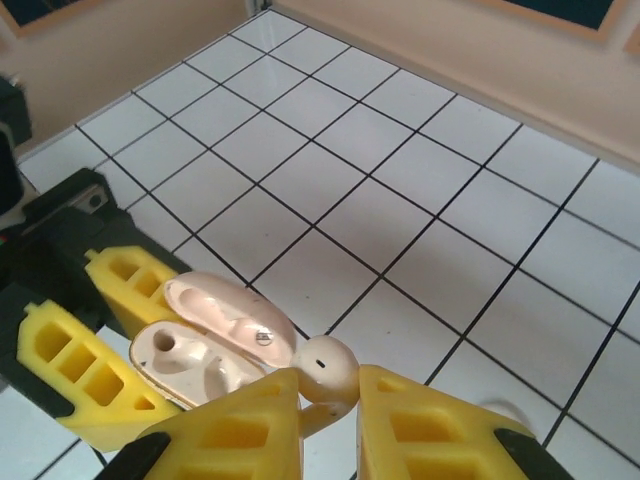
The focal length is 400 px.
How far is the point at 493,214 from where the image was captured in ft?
1.47

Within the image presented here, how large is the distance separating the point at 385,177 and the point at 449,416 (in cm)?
44.0

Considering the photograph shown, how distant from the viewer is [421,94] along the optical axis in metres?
0.57

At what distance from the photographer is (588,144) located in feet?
1.62

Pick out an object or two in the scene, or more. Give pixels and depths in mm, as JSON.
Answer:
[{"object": "open case", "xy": [215, 345], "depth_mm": 138}]

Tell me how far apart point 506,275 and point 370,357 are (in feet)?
0.55

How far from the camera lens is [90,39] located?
1.991 ft

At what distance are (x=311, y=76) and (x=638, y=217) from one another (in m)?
0.47

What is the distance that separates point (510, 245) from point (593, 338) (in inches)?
4.57

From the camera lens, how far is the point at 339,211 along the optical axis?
0.47 meters

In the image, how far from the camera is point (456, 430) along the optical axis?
0.07m

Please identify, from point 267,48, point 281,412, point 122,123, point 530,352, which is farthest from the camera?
point 267,48

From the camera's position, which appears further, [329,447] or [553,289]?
[553,289]

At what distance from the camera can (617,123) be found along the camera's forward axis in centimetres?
47.7

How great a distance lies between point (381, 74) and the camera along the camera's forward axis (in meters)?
0.60

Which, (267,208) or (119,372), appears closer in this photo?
(119,372)

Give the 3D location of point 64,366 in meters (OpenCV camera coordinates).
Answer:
(-0.084, 0.040, 0.129)

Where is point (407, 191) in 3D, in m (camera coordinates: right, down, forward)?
(0.105, -0.063, 0.474)
